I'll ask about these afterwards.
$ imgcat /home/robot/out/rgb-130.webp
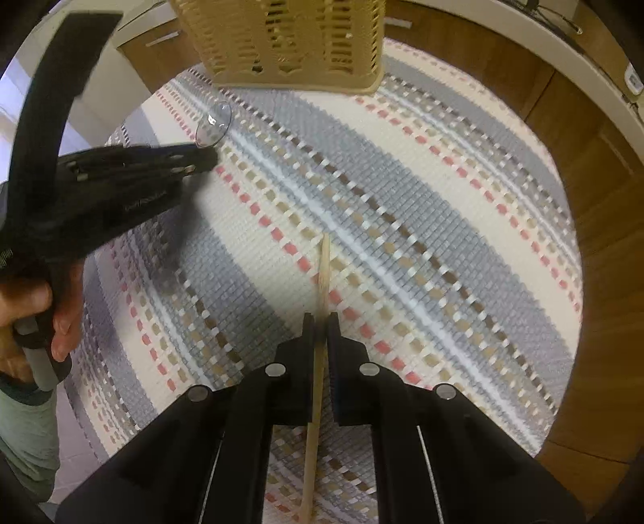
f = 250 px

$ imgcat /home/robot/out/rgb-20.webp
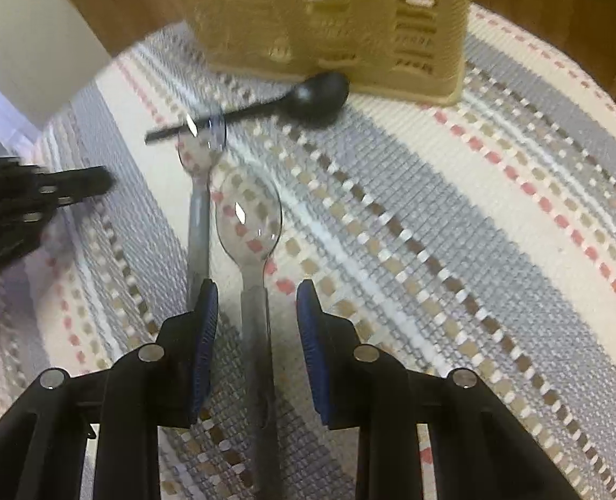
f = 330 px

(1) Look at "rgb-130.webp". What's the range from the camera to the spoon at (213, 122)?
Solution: About 19.5 cm.
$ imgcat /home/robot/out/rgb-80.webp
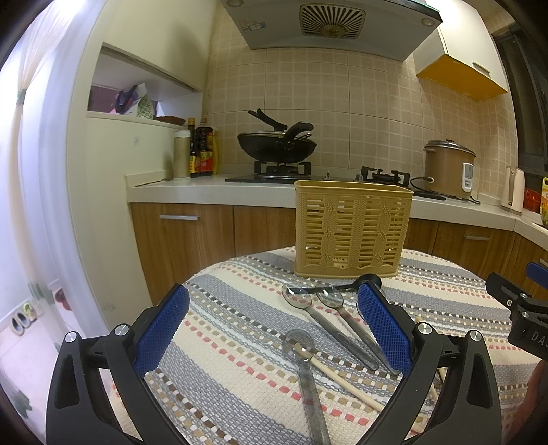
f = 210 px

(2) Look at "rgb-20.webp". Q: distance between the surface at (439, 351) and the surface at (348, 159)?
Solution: 10.7 cm or so.
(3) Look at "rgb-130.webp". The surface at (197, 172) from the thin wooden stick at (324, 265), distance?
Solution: Roughly 11.0 cm in a straight line.
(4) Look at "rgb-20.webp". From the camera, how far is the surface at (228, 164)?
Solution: Depth: 18.6 cm.
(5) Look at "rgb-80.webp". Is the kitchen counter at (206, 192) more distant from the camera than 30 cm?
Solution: Yes.
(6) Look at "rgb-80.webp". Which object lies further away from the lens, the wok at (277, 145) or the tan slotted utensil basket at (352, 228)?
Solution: The wok is further away.
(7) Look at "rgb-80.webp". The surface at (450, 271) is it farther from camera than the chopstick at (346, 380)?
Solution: Yes.
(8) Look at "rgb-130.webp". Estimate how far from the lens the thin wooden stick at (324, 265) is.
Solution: 14.3 cm from the camera.
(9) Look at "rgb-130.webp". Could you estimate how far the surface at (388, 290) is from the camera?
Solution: Looks like 13.7 cm.
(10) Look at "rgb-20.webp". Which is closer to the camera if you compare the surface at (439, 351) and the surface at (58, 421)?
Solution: The surface at (58, 421).
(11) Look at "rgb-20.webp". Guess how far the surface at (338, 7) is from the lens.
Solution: Estimated at 13.3 cm.
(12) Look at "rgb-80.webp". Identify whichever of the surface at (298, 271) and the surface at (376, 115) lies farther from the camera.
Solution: The surface at (376, 115) is deeper.
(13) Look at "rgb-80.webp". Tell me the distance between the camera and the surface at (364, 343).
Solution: Maybe 19.3 cm.
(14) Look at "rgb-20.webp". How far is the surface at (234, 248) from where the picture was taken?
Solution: Maybe 16.6 cm.
